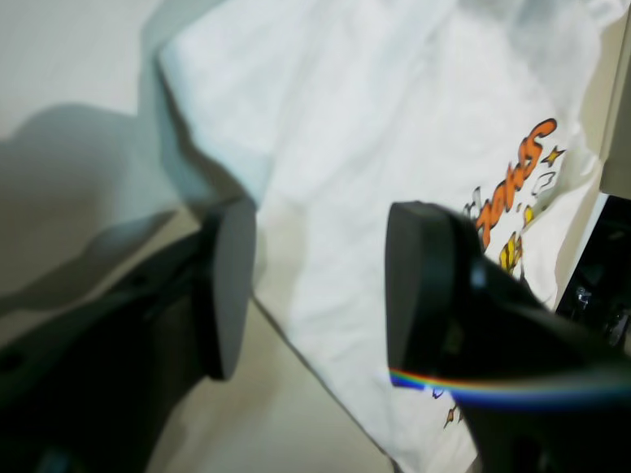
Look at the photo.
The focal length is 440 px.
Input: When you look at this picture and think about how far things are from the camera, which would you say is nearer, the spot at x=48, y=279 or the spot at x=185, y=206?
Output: The spot at x=48, y=279.
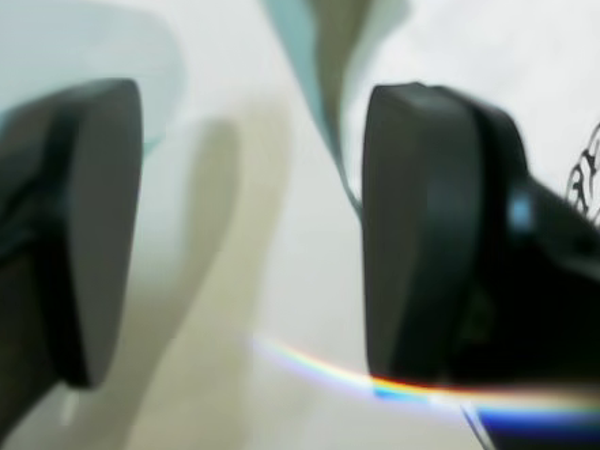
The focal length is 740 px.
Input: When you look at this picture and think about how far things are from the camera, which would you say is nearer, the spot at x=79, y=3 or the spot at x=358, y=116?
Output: The spot at x=79, y=3.
